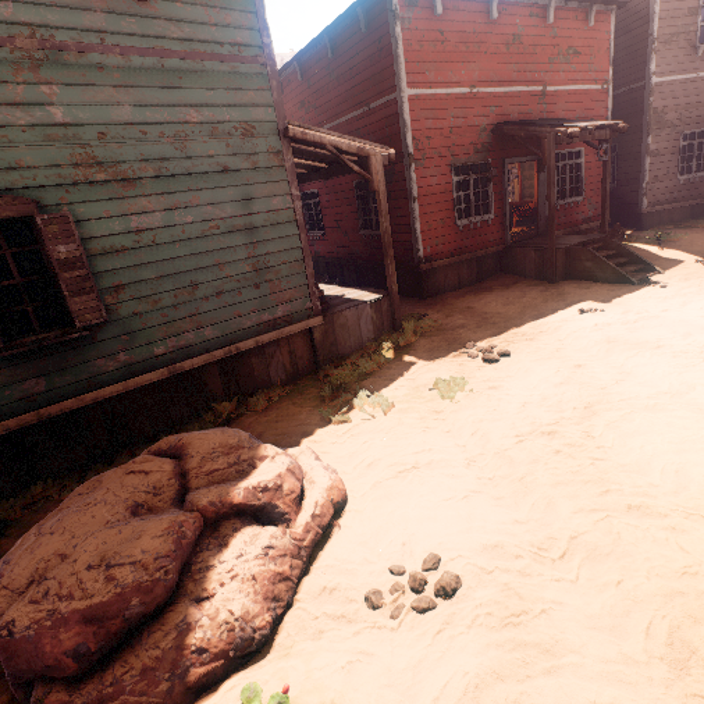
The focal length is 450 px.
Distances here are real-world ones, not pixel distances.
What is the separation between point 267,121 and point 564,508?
6638mm

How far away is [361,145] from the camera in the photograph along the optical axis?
8.07 meters

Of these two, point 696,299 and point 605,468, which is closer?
point 605,468

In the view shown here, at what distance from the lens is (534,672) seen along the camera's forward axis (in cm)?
267

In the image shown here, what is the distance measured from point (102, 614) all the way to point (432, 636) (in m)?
2.13

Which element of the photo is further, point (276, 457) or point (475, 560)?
point (276, 457)

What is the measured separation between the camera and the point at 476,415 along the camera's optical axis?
589 centimetres

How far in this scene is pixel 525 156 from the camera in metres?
12.4

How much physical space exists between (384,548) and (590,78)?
15156 millimetres

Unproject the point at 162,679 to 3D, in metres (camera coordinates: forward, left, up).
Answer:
(2.79, 1.16, -2.02)

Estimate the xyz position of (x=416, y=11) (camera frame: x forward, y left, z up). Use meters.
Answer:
(10.02, -1.48, 7.67)

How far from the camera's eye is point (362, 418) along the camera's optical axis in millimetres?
6316

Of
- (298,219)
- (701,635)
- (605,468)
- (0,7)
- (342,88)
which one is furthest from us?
(342,88)

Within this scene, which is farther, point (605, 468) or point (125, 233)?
point (125, 233)

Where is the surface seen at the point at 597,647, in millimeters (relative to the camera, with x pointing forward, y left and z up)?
(2755, -1564, -1877)

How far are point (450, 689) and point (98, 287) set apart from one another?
5.79 metres

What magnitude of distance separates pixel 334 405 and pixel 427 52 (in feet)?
28.9

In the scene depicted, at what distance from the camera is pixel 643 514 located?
384 cm

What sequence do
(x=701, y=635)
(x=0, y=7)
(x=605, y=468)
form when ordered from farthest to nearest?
1. (x=0, y=7)
2. (x=605, y=468)
3. (x=701, y=635)

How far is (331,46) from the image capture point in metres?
12.1

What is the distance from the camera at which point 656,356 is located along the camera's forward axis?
21.3 ft

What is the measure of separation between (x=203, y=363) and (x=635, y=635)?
19.5ft

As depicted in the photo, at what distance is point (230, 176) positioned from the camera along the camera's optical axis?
672 cm
